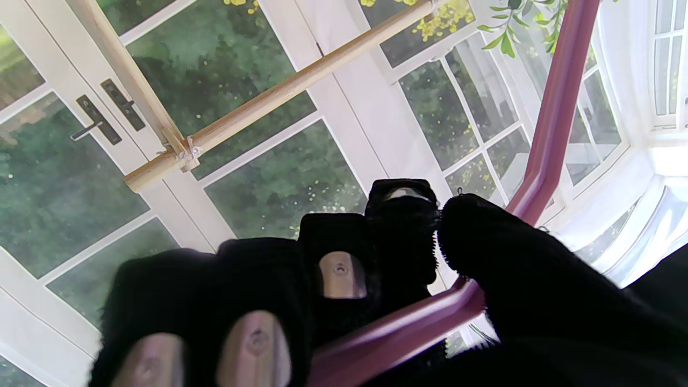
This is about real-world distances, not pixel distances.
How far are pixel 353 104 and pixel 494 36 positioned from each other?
279 mm

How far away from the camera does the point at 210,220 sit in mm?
482

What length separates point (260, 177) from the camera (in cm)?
48.1

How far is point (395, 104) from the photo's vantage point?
1.638 feet

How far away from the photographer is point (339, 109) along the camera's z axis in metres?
0.483

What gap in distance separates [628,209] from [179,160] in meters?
0.837

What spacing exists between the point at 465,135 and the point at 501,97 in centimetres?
9.6

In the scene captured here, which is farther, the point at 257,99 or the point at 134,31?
the point at 134,31

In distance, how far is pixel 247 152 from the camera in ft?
1.533

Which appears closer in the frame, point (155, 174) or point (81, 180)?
point (155, 174)

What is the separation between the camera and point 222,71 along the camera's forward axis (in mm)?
430

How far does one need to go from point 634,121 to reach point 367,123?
0.569 m

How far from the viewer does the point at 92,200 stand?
1.458 feet

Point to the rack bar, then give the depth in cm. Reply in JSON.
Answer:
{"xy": [279, 91], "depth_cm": 24.3}

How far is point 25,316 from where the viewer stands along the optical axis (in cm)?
46.3

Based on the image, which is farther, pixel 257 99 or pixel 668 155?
pixel 668 155

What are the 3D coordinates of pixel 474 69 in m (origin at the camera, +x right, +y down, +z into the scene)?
(0.249, -0.221, 0.513)

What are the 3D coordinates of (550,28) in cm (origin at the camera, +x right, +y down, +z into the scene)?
(39.5, -30.3, 52.7)
